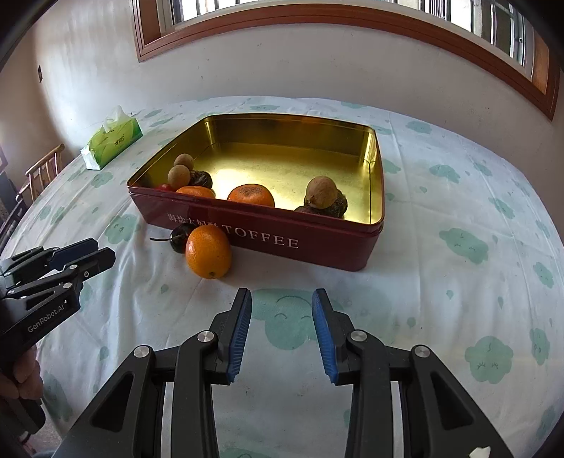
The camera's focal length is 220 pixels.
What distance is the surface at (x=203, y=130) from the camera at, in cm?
Around 28.3 cm.
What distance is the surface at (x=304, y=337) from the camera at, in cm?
Around 13.1 cm.
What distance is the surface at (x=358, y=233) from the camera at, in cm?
Around 13.3 cm.
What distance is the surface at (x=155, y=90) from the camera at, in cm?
Around 67.9 cm.
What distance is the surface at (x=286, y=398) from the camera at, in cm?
Around 10.4 cm.
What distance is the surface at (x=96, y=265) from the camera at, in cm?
Around 12.8 cm.
